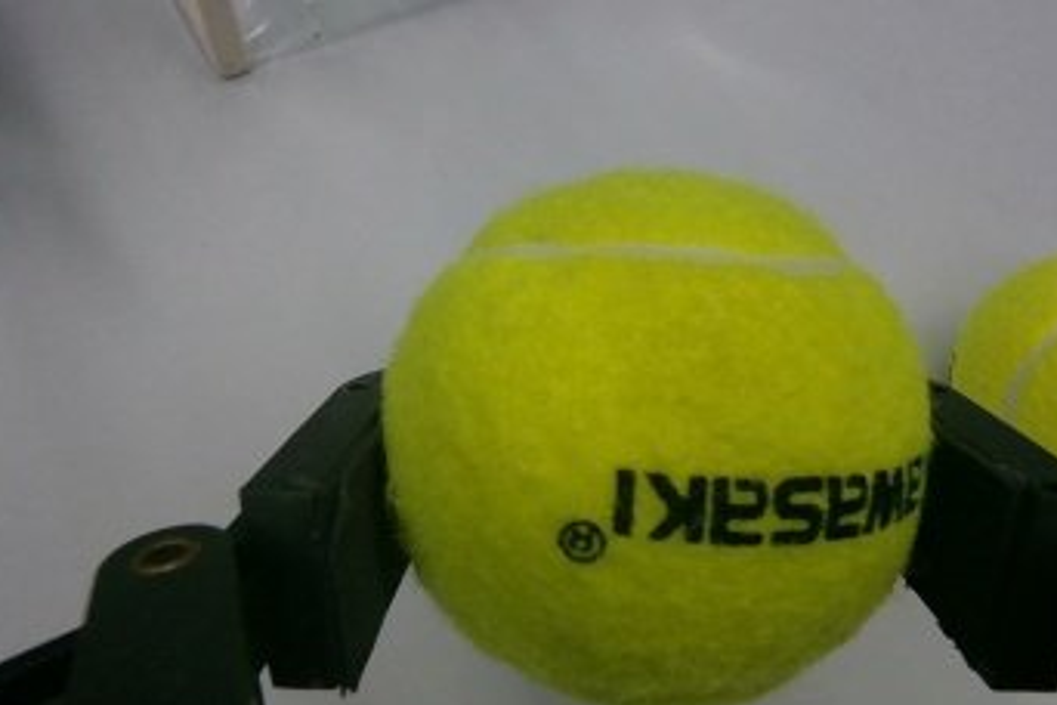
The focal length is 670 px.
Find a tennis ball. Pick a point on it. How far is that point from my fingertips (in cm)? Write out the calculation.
Where the fingertips would meet: pixel (636, 409), depth ≈ 11.2 cm
Tennis ball: pixel (659, 406), depth ≈ 6.1 cm
Forward = object depth − fingertip depth = 6.1 − 11.2 = -5.1 cm
Right of the fingertips ≈ -0.2 cm
Down from the fingertips ≈ -0.3 cm
Distance = √(forward² + right² + down²) = √((-5.1)² + (-0.2)² + (-0.3)²) = 5.1 cm
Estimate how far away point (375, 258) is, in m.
0.20
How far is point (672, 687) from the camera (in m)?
0.07
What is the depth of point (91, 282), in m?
0.19
